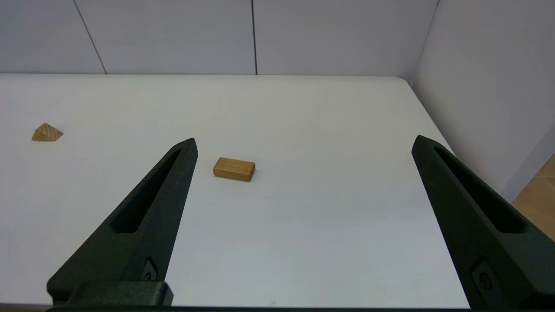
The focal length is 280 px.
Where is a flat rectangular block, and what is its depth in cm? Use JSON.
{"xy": [233, 168], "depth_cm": 41.1}
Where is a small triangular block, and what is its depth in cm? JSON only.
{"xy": [47, 133], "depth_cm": 49.7}
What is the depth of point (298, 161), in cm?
44.2
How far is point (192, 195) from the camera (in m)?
0.39
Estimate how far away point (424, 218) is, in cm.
35.1
